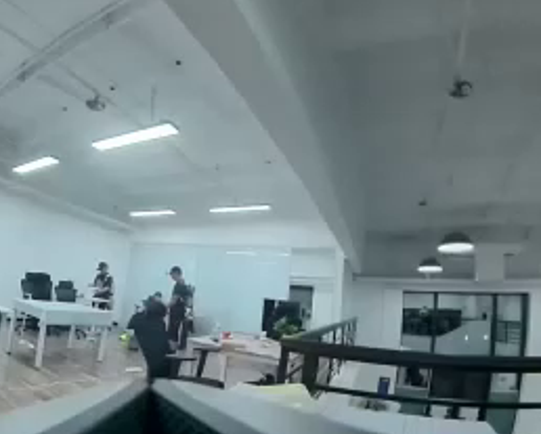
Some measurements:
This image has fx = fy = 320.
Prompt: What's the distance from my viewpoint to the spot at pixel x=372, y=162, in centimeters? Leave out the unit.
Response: 488.2

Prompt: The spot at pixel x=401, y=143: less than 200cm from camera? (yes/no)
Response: No

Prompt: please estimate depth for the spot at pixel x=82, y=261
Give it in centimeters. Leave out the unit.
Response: 530.9

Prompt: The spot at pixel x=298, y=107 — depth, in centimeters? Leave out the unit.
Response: 167.4

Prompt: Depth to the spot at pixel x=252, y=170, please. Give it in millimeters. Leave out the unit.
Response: 5971

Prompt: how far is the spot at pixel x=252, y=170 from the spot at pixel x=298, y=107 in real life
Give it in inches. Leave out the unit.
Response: 170.6

